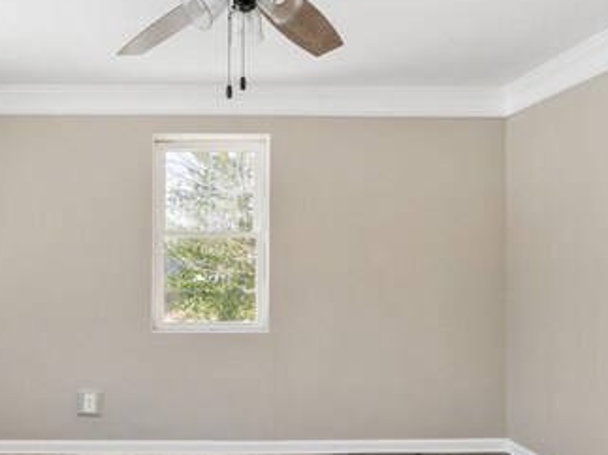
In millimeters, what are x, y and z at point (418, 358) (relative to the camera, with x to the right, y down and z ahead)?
(729, 873, 3979)

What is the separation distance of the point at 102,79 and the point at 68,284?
4.34ft

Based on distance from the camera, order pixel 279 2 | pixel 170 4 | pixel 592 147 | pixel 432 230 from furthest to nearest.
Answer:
pixel 432 230, pixel 592 147, pixel 170 4, pixel 279 2

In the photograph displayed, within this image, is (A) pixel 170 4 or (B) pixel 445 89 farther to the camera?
(B) pixel 445 89

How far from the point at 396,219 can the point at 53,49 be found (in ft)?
7.76

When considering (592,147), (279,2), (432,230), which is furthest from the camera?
(432,230)

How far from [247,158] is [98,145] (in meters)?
1.00

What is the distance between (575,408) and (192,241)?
8.00ft

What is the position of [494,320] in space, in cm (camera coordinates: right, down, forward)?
(122, 63, 411)

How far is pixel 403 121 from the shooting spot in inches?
161

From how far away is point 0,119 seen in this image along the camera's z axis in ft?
11.7

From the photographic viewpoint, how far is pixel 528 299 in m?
3.91

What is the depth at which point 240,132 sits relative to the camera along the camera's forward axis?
3.86 m

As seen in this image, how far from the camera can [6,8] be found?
97.9 inches

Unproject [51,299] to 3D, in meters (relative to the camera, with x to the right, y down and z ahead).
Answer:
(-1.65, 0.47, 3.54)

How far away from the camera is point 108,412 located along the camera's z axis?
356cm

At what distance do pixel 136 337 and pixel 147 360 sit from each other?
6.6 inches

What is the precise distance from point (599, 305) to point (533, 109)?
1.30m

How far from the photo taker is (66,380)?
3522 mm

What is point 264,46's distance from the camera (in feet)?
10.2

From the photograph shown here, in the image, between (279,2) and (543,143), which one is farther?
(543,143)

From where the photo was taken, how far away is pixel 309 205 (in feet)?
12.8
